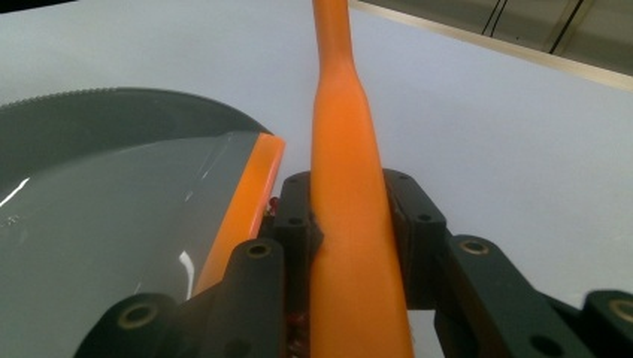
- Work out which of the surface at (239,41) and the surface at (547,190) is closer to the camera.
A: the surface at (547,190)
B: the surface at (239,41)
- A
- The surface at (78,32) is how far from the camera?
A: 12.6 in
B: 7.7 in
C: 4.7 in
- A
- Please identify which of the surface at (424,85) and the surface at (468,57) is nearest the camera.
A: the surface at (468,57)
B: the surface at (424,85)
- B
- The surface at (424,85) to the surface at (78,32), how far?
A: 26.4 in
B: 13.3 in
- B
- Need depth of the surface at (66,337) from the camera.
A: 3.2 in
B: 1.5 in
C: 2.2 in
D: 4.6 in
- D
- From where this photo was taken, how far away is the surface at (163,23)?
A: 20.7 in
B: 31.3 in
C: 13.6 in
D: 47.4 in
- C
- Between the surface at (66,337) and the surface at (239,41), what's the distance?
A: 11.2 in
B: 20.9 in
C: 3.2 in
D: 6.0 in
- A
